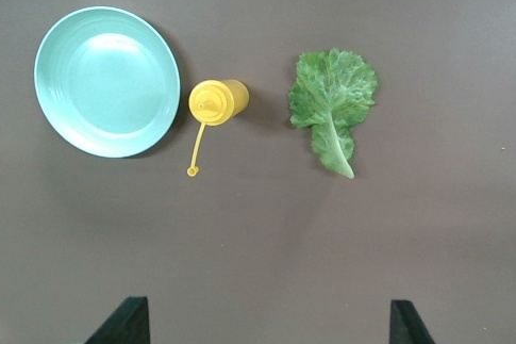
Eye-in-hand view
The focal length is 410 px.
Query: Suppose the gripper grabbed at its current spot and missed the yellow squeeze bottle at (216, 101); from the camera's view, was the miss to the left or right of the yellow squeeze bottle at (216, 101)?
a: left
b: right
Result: b
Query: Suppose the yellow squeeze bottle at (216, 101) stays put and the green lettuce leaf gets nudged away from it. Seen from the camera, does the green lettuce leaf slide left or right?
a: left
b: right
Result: b
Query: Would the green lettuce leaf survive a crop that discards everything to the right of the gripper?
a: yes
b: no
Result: b
